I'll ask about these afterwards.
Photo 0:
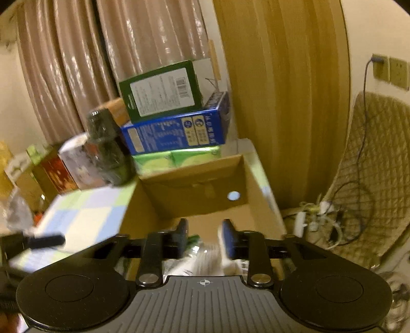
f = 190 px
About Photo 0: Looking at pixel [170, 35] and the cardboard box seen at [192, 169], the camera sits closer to the cardboard box seen at [192, 169].
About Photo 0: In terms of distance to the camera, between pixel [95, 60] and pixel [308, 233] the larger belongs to pixel [95, 60].
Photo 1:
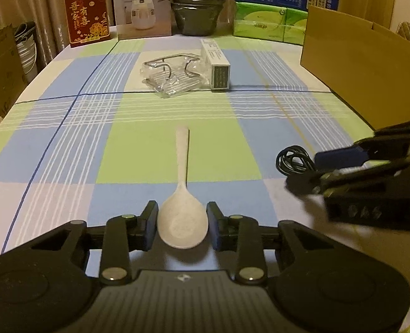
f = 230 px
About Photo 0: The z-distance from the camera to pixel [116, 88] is 1335 millimetres.
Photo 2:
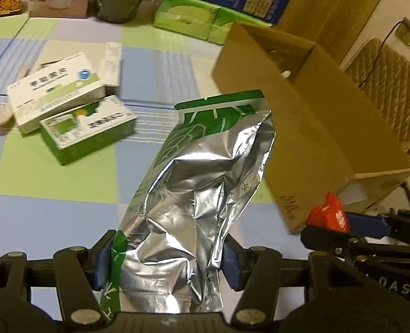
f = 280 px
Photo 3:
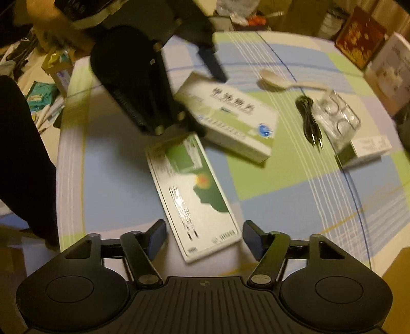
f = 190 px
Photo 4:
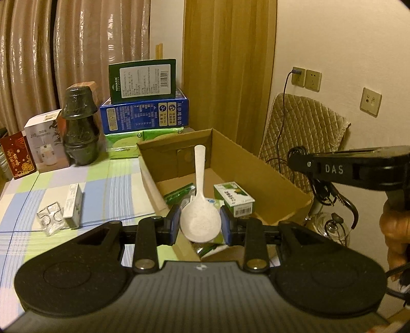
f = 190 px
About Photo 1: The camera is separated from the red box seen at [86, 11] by 404 millimetres.
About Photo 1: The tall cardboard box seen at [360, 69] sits 269 millimetres from the camera.
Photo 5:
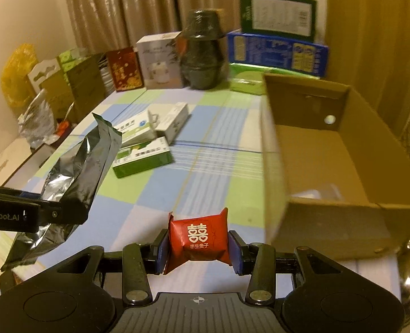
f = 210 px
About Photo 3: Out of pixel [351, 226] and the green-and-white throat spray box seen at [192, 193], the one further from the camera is pixel [351, 226].
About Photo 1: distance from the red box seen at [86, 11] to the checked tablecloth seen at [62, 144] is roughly 396 millimetres
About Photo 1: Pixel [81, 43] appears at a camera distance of 461 millimetres.
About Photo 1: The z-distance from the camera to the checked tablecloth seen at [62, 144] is 224 millimetres.
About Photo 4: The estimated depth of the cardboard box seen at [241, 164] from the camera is 446 millimetres.
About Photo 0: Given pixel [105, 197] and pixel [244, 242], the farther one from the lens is pixel [105, 197].
